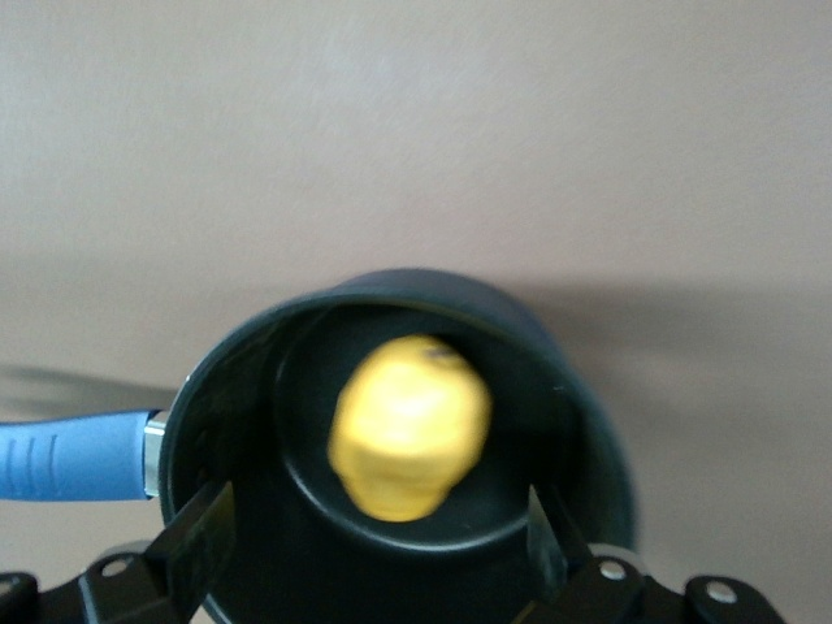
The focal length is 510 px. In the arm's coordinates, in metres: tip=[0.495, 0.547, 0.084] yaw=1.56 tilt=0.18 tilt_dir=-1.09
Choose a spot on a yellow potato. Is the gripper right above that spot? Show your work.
Yellow potato: pixel (411, 419)
Going straight down, the gripper lands at: (405, 447)
Gap right in the picture ≈ 0.002 m
Gap up in the picture ≈ 0.011 m
Picture right, in the arm's axes = (cos(yaw), sin(yaw)) = (cos(1.56), sin(1.56)) = (0.011, 1.000)
Picture up, in the arm's axes = (-sin(yaw), cos(yaw)) = (-1.000, 0.011)
Move = gap right × picture right + gap up × picture up = 0.002 × (0.011, 1.000) + 0.011 × (-1.000, 0.011) = (-0.011, 0.002) m
Goal = tip + move = (0.495, 0.547) + (-0.011, 0.002) = (0.484, 0.549) m
Length of the move = √((-0.011)² + 0.002²) = 0.011 m
Lined up (within 0.02 m)? 0.011 < 0.02, so yes
